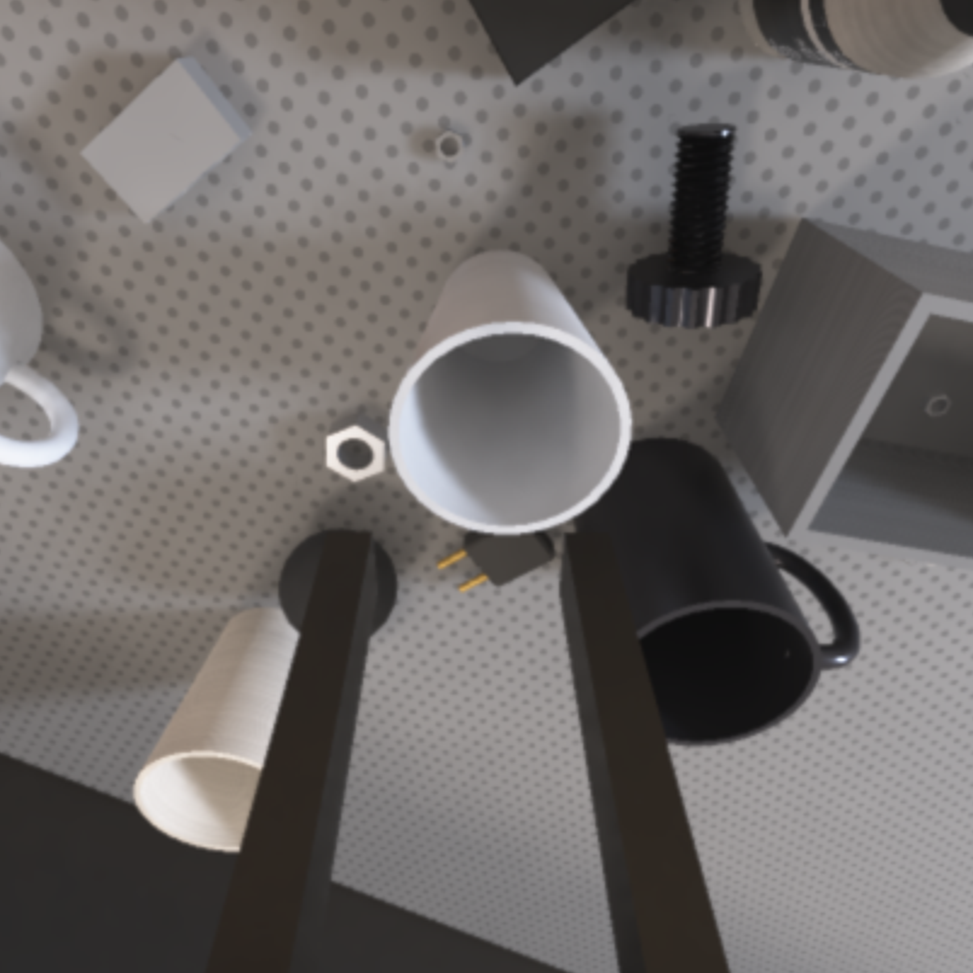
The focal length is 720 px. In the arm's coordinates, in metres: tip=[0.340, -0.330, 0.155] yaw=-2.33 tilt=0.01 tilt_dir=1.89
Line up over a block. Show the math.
Block: pixel (168, 139)
Going straight down, the gripper lands at: (471, 301)
Error right in the picture ~ -0.106 m
Error up in the picture ~ 0.062 m
Picture right, in the arm's axes = (cos(yaw), sin(yaw)) = (cos(-2.33), sin(-2.33)) = (-0.688, -0.725)
Picture up, in the arm's axes = (-sin(yaw), cos(yaw)) = (0.725, -0.688)
Move = error right * picture right + error up * picture up = -0.106 * (-0.688, -0.725) + 0.062 * (0.725, -0.688) = (0.118, 0.034) m
Target = tip + move = (0.340, -0.330) + (0.118, 0.034) = (0.458, -0.296) m
Length of the move = sqrt(0.118**2 + 0.034**2) = 0.123 m
Lined up to begin with (within 0.02 m)? 0.123 >= 0.02, so no
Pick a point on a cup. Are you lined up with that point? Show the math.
Cup: pixel (507, 402)
Going straight down, the gripper lands at: (471, 301)
Error right in the picture ~ 0.015 m
Error up in the picture ~ -0.030 m
Picture right, in the arm's axes = (cos(yaw), sin(yaw)) = (cos(-2.33), sin(-2.33)) = (-0.688, -0.725)
Picture up, in the arm's axes = (-sin(yaw), cos(yaw)) = (0.725, -0.688)
Move = error right * picture right + error up * picture up = 0.015 * (-0.688, -0.725) + (-0.030) * (0.725, -0.688) = (-0.032, 0.010) m
Target = tip + move = (0.340, -0.330) + (-0.032, 0.010) = (0.308, -0.320) m
Length of the move = sqrt((-0.032)**2 + 0.010**2) = 0.034 m
Lined up (within 0.02 m)? 0.034 >= 0.02, so no
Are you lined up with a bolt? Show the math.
Bolt: pixel (695, 243)
Going straight down, the gripper lands at: (471, 301)
Error right in the picture ~ 0.079 m
Error up in the picture ~ 0.031 m
Picture right, in the arm's axes = (cos(yaw), sin(yaw)) = (cos(-2.33), sin(-2.33)) = (-0.688, -0.725)
Picture up, in the arm's axes = (-sin(yaw), cos(yaw)) = (0.725, -0.688)
Move = error right * picture right + error up * picture up = 0.079 * (-0.688, -0.725) + 0.031 * (0.725, -0.688) = (-0.032, -0.079) m
Target = tip + move = (0.340, -0.330) + (-0.032, -0.079) = (0.308, -0.409) m
Length of the move = sqrt((-0.032)**2 + (-0.079)**2) = 0.085 m
Lined up (within 0.02 m)? 0.085 >= 0.02, so no
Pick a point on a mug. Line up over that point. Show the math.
Mug: pixel (705, 565)
Going straight down, the gripper lands at: (471, 301)
Error right in the picture ~ 0.085 m
Error up in the picture ~ -0.066 m
Picture right, in the arm's axes = (cos(yaw), sin(yaw)) = (cos(-2.33), sin(-2.33)) = (-0.688, -0.725)
Picture up, in the arm's axes = (-sin(yaw), cos(yaw)) = (0.725, -0.688)
Move = error right * picture right + error up * picture up = 0.085 * (-0.688, -0.725) + (-0.066) * (0.725, -0.688) = (-0.106, -0.016) m
Target = tip + move = (0.340, -0.330) + (-0.106, -0.016) = (0.234, -0.346) m
Length of the move = sqrt((-0.106)**2 + (-0.016)**2) = 0.107 m
Lined up to begin with (within 0.02 m)? 0.107 >= 0.02, so no
